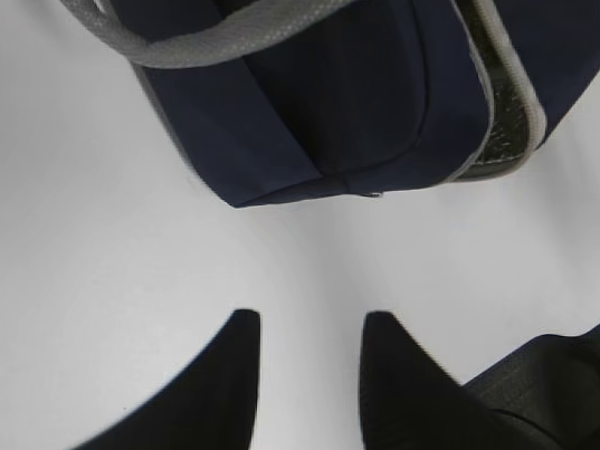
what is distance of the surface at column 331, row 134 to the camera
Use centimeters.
21.6 cm.

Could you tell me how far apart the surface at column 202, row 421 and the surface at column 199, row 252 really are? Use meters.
0.289 m.

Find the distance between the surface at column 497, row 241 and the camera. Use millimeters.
446 mm.

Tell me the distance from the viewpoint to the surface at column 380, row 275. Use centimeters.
40.9 cm.

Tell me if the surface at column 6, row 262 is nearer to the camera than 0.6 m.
Yes.

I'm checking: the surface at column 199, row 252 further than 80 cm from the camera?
No.

